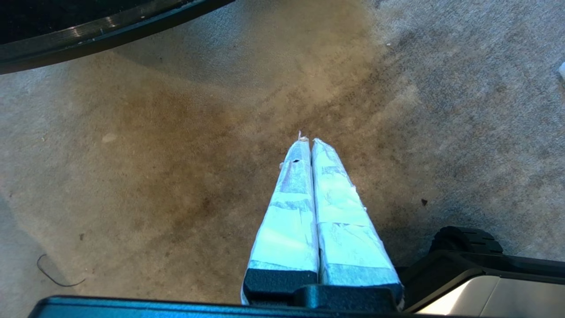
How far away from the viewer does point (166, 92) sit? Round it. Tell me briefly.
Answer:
54 centimetres, roughly.
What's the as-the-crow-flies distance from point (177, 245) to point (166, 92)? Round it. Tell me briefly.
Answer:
Estimated: 30 centimetres.
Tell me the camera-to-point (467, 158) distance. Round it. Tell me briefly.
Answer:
Close to 56 centimetres.
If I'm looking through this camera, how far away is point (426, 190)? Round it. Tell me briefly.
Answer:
That's 56 centimetres.
